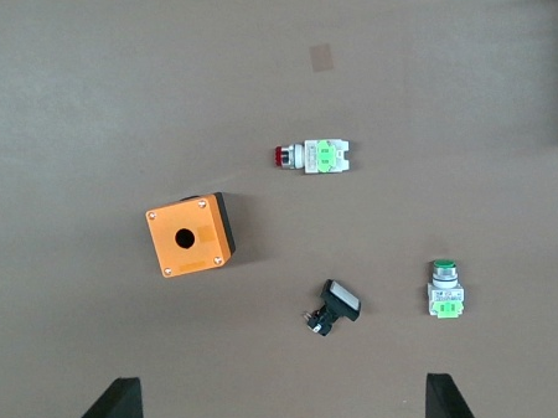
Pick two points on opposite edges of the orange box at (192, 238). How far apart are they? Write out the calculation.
Physical size ≈ 7.7 cm
Edges: (182, 201), (200, 269)
Size in the image = √((200 − 182)² + (269 − 201)²) = 70 px
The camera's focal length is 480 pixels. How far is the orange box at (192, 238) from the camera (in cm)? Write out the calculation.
Depth = focal length × physical size ÷ size in the image = 480 × 7.7 ÷ 70 = 52.8 cm
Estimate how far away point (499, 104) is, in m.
0.546
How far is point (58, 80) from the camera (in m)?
0.562
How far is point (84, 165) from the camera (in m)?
0.576
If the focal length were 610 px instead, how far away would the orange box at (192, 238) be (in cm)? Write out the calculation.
Depth = focal length × physical size ÷ size in the image = 610 × 7.7 ÷ 70 = 67.1 cm
